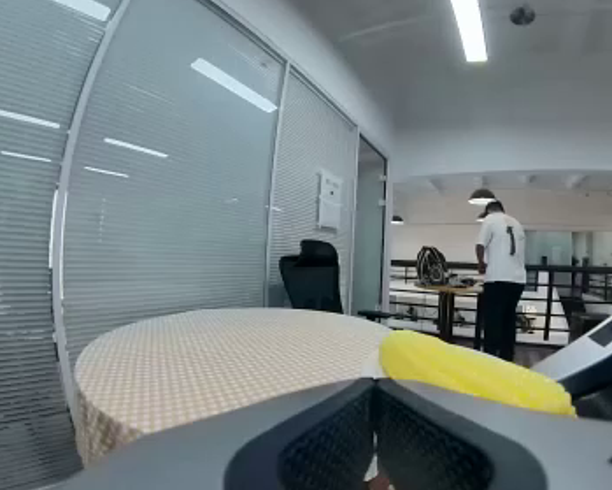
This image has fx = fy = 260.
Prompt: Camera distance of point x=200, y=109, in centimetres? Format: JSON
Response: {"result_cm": 121.6}

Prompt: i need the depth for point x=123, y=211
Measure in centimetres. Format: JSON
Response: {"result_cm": 99.3}

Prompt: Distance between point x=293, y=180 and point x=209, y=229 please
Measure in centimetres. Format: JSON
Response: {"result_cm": 69.6}

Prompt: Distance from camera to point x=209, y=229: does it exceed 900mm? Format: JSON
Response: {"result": true}

